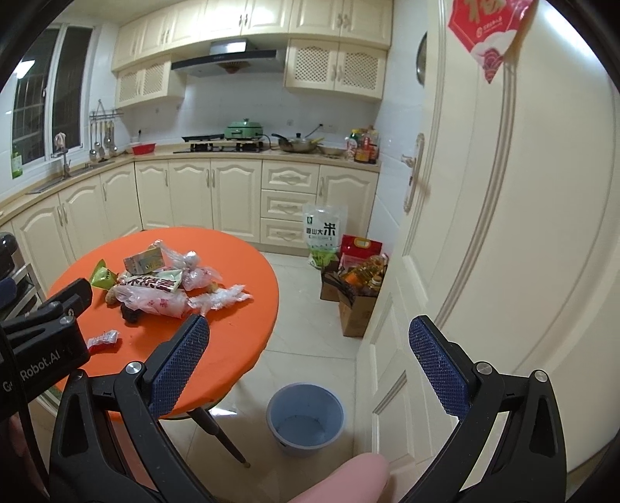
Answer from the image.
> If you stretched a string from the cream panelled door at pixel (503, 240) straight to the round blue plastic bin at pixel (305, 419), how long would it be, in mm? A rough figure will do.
900
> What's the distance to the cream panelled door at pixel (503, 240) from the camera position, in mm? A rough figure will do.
256
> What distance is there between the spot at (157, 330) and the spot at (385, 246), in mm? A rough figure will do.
1192
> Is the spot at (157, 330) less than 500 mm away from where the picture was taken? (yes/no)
Yes.
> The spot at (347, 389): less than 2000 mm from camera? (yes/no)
Yes.
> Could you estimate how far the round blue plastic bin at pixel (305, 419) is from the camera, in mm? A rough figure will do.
774
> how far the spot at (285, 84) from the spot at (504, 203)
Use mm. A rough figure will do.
1775
